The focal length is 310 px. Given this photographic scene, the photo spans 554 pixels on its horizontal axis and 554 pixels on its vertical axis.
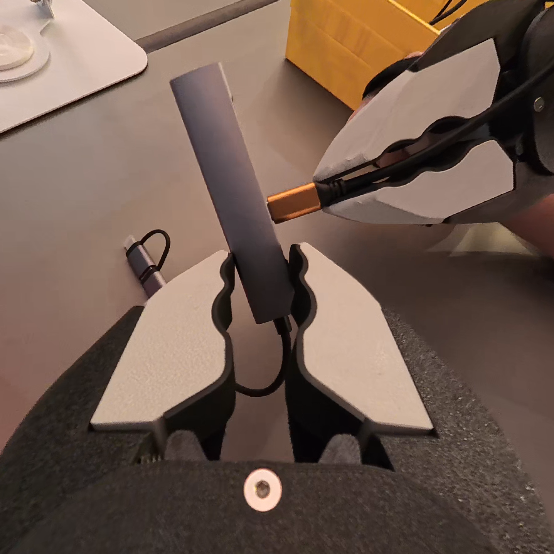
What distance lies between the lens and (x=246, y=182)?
12.3 centimetres

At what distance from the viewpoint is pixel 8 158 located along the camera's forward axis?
0.23m

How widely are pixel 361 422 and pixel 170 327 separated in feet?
0.17

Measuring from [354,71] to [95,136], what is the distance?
0.26m

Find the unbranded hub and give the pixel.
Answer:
(228, 182)

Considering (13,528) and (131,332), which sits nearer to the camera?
(13,528)

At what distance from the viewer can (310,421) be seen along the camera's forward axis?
7.4cm

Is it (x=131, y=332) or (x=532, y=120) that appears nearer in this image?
(x=131, y=332)

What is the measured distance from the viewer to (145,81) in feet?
0.98

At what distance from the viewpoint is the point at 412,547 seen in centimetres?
4.5

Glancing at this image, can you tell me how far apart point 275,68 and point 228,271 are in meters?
0.34

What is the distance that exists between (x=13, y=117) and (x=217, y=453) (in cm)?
30.5

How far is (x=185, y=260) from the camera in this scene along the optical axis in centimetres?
23.4

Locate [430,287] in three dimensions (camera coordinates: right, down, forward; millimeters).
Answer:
(131, 9, 274)

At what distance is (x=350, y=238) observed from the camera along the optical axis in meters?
0.28

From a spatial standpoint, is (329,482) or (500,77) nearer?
(329,482)

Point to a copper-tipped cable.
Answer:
(293, 202)

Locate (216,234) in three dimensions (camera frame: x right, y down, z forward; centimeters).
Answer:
(-5.0, -3.4, 24.8)

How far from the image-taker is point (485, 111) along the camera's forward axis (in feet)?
0.43
